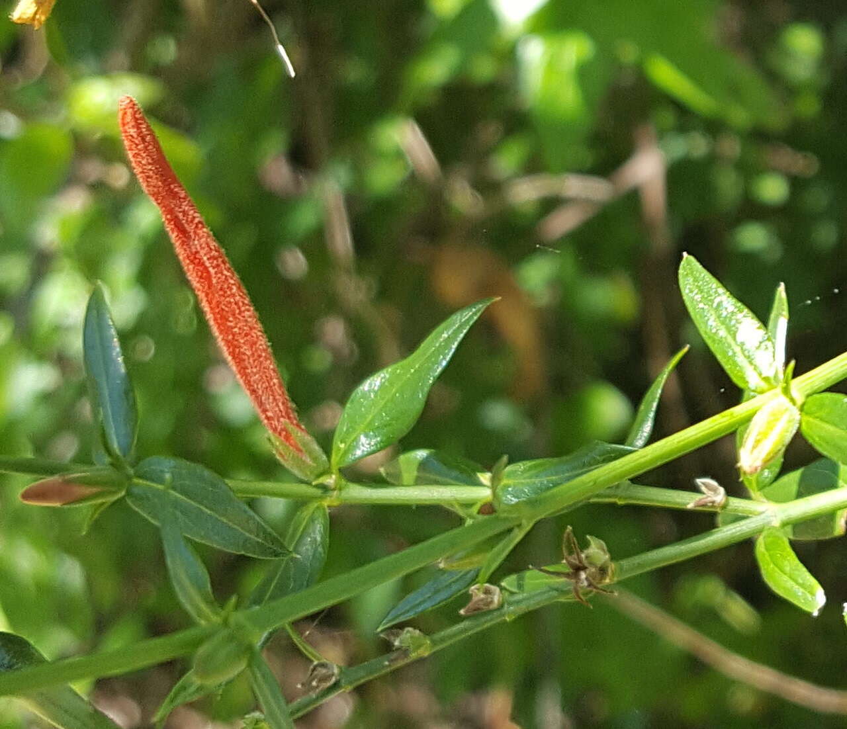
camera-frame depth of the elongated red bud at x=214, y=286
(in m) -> 0.149 m
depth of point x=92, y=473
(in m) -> 0.139 m
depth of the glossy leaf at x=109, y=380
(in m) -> 0.150 m
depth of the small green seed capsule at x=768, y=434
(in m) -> 0.139 m
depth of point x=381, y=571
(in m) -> 0.127 m
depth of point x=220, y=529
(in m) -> 0.139 m
